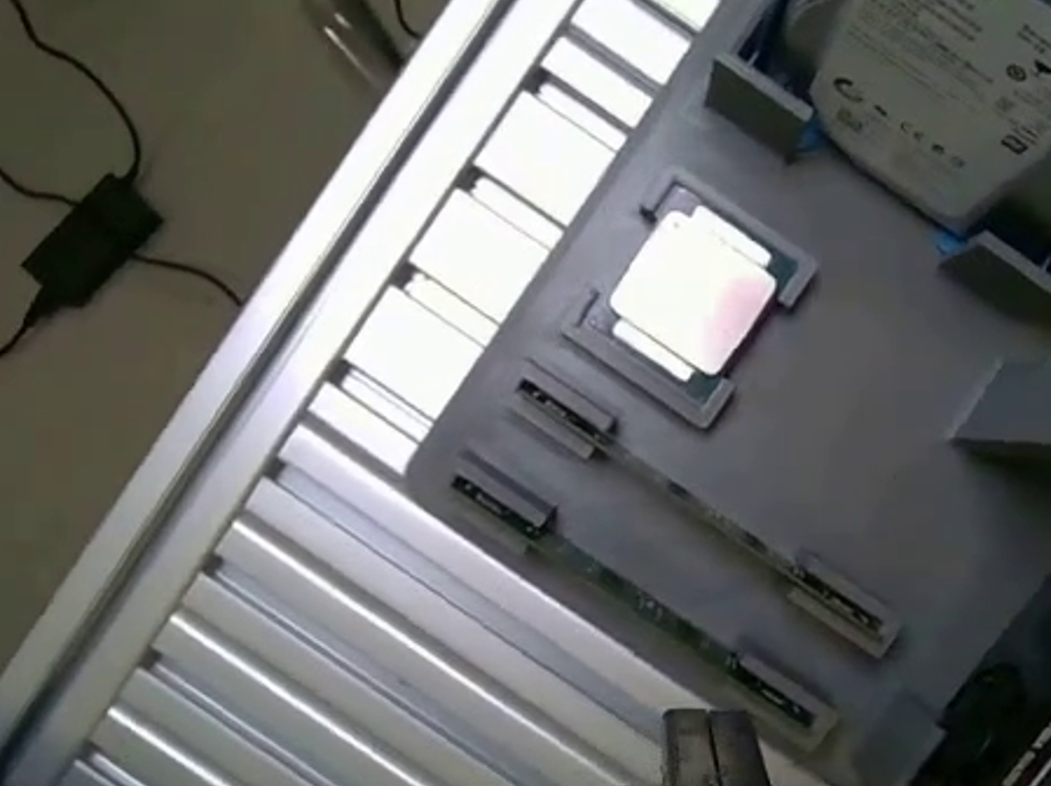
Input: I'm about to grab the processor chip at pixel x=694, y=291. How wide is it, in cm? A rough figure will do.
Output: 4 centimetres.
